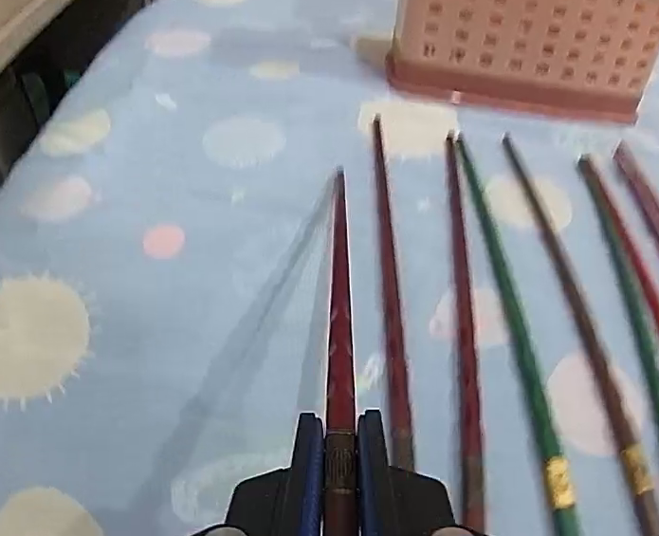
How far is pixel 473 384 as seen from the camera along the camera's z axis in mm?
222

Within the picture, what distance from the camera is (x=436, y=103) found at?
1.184ft

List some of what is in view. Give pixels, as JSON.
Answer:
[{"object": "dark red chopstick", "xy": [338, 315]}]

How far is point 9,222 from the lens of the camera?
0.264m

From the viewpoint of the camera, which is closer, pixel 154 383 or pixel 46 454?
pixel 46 454

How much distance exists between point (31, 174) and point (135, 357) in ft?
0.465

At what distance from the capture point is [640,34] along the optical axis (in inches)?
12.74

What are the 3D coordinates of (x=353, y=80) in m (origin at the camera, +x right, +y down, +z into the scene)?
(0.015, -0.125, 0.373)

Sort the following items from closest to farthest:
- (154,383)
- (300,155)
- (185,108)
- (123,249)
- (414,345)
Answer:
(154,383) → (414,345) → (123,249) → (300,155) → (185,108)

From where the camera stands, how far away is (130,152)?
306mm

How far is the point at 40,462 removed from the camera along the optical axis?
0.186 metres

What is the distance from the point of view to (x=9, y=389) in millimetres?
204

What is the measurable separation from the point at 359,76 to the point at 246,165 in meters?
0.122

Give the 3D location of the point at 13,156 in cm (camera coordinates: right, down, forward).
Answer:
(-30.9, -11.0, 50.4)

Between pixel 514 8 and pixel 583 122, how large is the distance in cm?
9.8

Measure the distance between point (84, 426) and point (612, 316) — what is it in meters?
0.234

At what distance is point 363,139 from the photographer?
32.6cm

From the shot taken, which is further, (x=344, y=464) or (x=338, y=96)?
(x=338, y=96)
